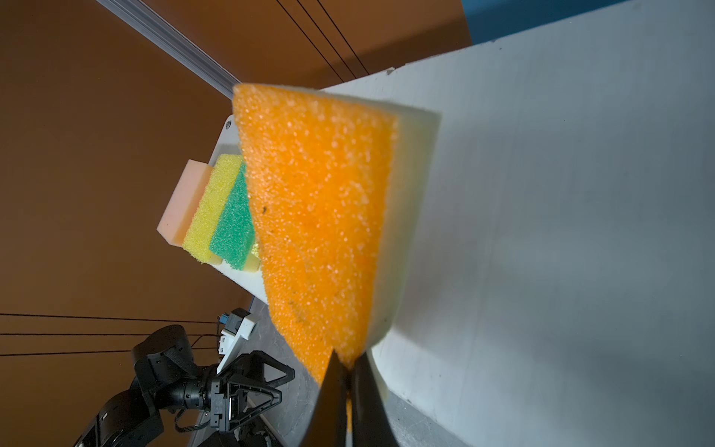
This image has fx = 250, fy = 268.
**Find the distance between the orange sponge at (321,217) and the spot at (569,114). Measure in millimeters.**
130mm

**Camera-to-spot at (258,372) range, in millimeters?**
441mm

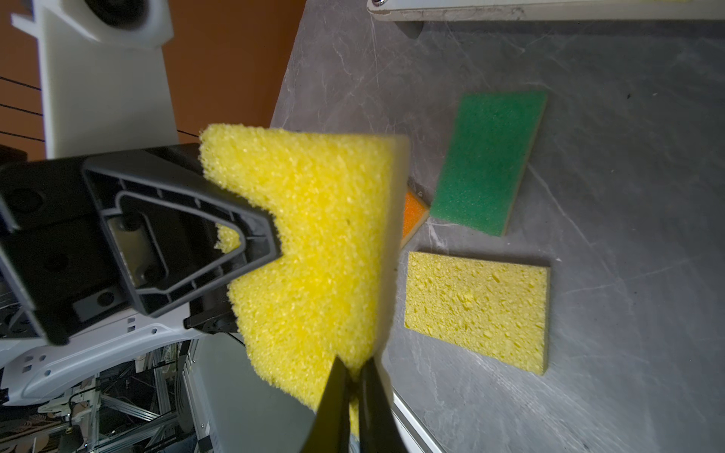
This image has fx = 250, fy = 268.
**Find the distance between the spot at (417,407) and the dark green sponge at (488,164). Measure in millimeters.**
244mm

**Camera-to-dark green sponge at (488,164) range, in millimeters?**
226mm

